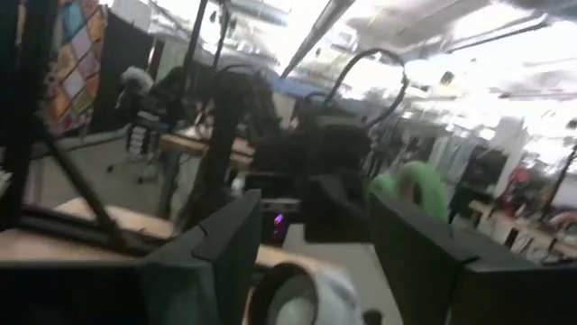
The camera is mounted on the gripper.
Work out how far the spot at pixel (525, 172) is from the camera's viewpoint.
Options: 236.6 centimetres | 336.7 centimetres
336.7 centimetres
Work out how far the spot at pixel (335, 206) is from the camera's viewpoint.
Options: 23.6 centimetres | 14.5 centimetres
23.6 centimetres
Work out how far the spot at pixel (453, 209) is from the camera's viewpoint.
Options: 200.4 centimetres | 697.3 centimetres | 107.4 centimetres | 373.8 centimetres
373.8 centimetres
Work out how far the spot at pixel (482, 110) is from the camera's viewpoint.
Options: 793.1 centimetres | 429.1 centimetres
429.1 centimetres
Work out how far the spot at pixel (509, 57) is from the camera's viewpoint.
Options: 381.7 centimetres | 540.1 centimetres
381.7 centimetres
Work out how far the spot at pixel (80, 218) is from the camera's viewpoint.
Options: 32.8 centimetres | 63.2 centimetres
63.2 centimetres
